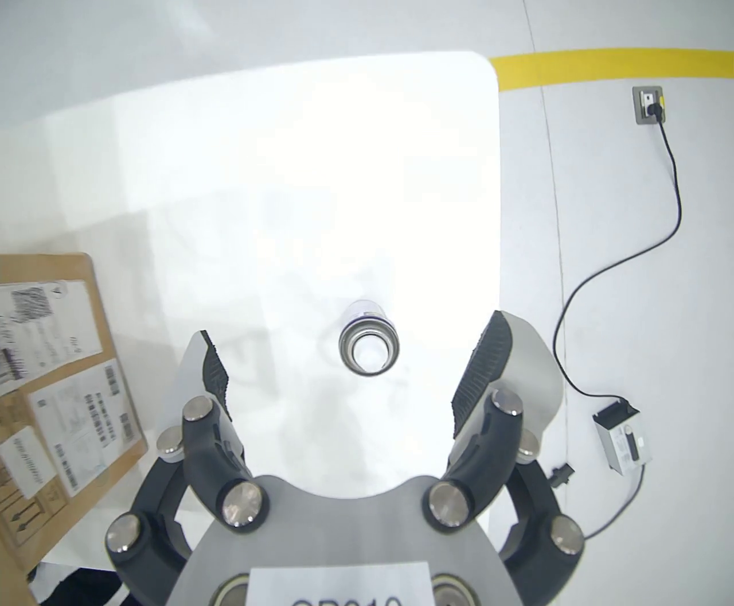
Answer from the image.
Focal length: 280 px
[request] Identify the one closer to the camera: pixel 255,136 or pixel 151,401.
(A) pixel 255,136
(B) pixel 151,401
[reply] (A) pixel 255,136
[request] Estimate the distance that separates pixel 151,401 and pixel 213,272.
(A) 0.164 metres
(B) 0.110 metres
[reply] (A) 0.164 metres
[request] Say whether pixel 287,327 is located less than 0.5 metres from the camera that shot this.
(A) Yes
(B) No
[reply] (A) Yes
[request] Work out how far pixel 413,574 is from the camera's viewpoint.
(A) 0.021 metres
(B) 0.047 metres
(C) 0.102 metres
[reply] (B) 0.047 metres
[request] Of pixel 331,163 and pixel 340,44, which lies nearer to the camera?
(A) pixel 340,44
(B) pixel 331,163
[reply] (B) pixel 331,163
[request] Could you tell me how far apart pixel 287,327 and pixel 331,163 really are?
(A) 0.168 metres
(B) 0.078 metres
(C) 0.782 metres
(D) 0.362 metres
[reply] (A) 0.168 metres
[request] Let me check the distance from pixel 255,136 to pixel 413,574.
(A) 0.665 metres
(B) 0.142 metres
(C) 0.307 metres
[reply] (C) 0.307 metres
